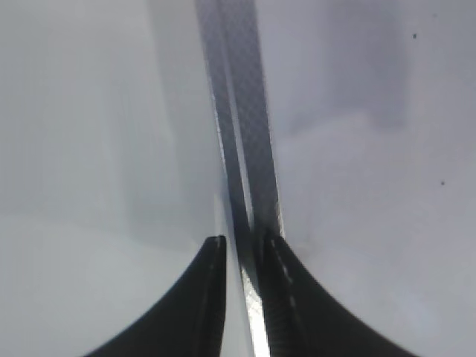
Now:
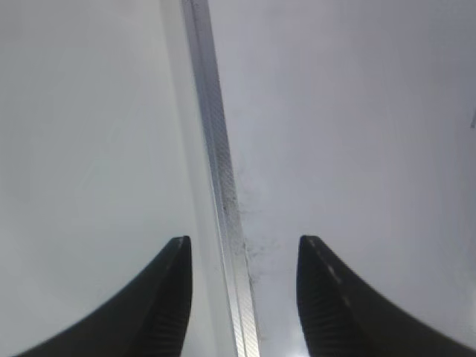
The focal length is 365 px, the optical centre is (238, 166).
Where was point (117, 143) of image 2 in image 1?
[53, 172]
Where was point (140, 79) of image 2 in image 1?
[95, 34]
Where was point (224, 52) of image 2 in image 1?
out of view
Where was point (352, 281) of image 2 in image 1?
on the gripper
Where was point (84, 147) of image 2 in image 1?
out of view
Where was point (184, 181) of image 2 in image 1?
[191, 248]
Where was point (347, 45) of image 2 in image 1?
out of view
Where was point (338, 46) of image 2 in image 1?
out of view
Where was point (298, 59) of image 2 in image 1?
out of view
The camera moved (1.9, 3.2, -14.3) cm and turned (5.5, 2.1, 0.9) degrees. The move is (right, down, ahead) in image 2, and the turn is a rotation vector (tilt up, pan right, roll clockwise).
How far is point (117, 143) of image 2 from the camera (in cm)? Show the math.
Same point in image 1: (53, 172)
Lens distortion: small
Corrected for the turn = (53, 172) rotated by (-5.5, -2.1, -0.9) degrees = (35, 211)
Parallax in x = 35 - 117 = -82 px
Pixels from centre = 35 - 238 = -203 px
Depth = (focal length * move right - pixels from centre * move ahead) / parallax = (365 * 1.9 - (-203) * (-14.3)) / (-82) = (693.5 - 2902.9) / (-82) = -2209.4 / (-82) = 26.9 cm
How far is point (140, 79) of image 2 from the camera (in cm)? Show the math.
Same point in image 1: (95, 34)
Lens distortion: small
Corrected for the turn = (95, 34) rotated by (-5.5, -2.1, -0.9) degrees = (82, 73)
Parallax in x = 82 - 140 = -58 px
Pixels from centre = 82 - 238 = -156 px
Depth = (focal length * move right - pixels from centre * move ahead) / parallax = (365 * 1.9 - (-156) * (-14.3)) / (-58) = (693.5 - 2230.8) / (-58) = -1537.3 / (-58) = 26.5 cm
